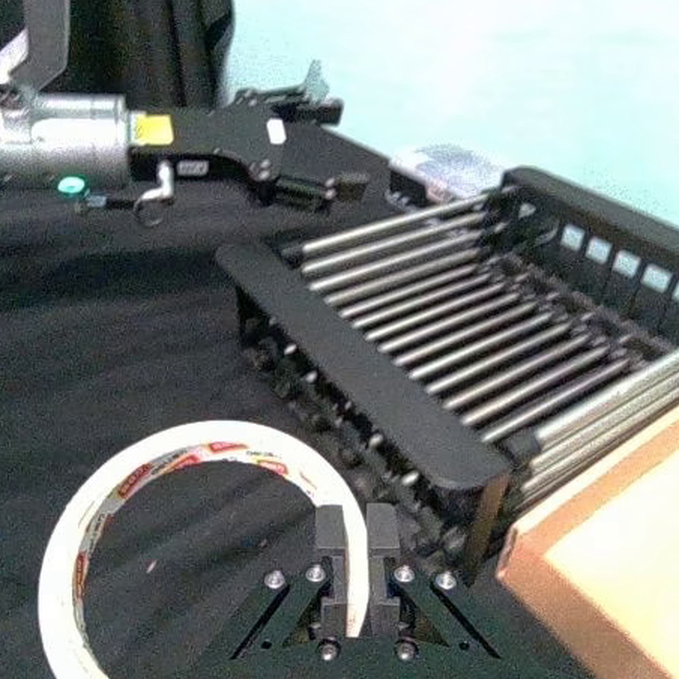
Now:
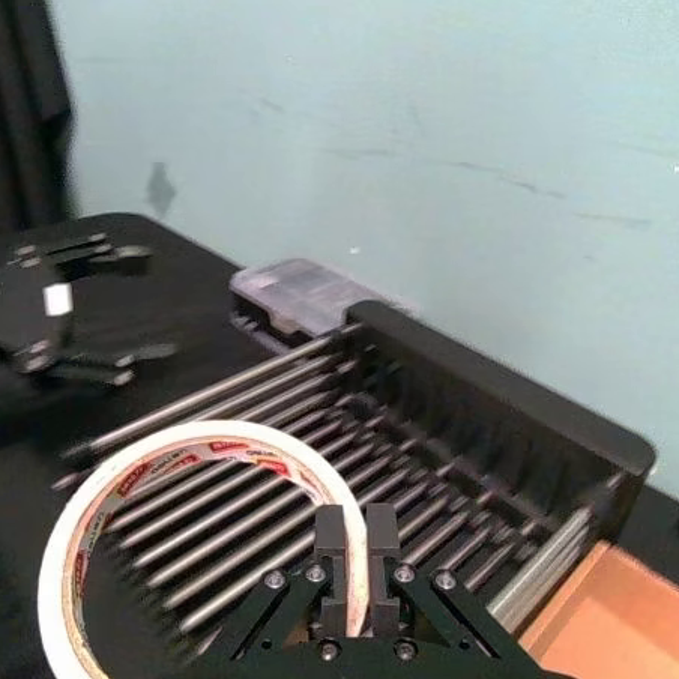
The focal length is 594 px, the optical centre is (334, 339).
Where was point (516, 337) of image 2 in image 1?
[663, 211]
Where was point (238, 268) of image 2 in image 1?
[386, 157]
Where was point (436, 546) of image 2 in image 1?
[572, 372]
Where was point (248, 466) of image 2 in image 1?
[410, 299]
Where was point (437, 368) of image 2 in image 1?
[591, 220]
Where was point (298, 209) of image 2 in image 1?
[452, 98]
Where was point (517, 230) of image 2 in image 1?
out of view
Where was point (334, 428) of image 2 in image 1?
[484, 280]
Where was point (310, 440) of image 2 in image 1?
[461, 287]
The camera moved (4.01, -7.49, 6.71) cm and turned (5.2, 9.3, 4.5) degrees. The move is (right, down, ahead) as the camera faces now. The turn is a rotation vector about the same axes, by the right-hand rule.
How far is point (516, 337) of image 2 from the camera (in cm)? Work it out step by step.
In image 1: (663, 211)
Lens distortion: small
With the camera's turn undone = (663, 211) rotated by (-5.2, -9.3, -4.5) degrees = (535, 254)
Parallax in y = 254 - 337 = -83 px
Pixels from centre = 254 - 339 = -85 px
Depth = (focal length * move down - pixels from centre * move ahead) / parallax = (594 * (-7.49) - (-85) * 6.71) / (-83) = (-4449.06 - (-570.35)) / (-83) = -3878.71 / (-83) = 46.7 cm
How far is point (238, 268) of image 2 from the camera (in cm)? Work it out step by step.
In image 1: (386, 157)
Lens distortion: small
With the camera's turn undone = (386, 157) rotated by (-5.2, -9.3, -4.5) degrees = (277, 215)
Parallax in y = 215 - 268 = -53 px
Pixels from centre = 215 - 339 = -124 px
Depth = (focal length * move down - pixels from centre * move ahead) / parallax = (594 * (-7.49) - (-124) * 6.71) / (-53) = (-4449.06 - (-832.04)) / (-53) = -3617.02 / (-53) = 68.2 cm
